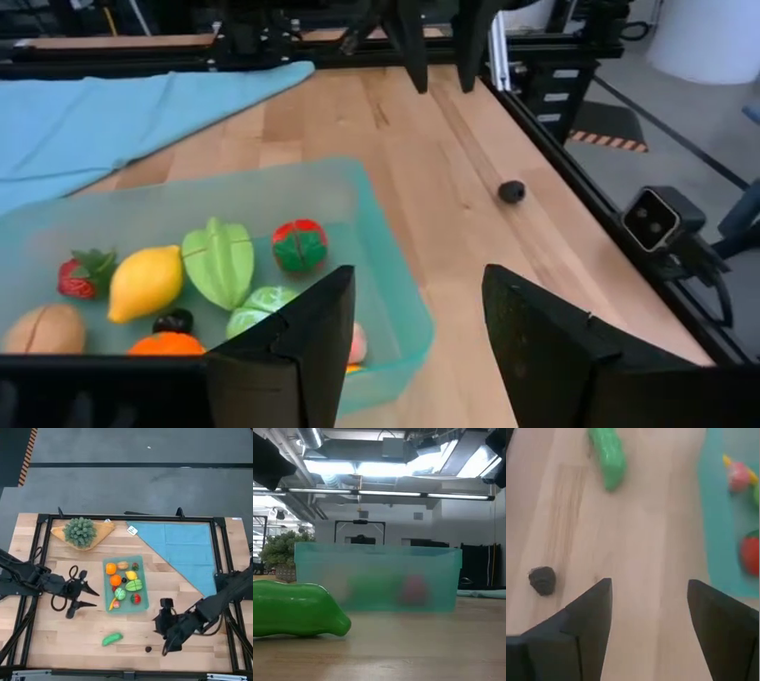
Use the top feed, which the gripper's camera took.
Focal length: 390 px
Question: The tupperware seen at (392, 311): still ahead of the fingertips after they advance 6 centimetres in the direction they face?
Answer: Yep.

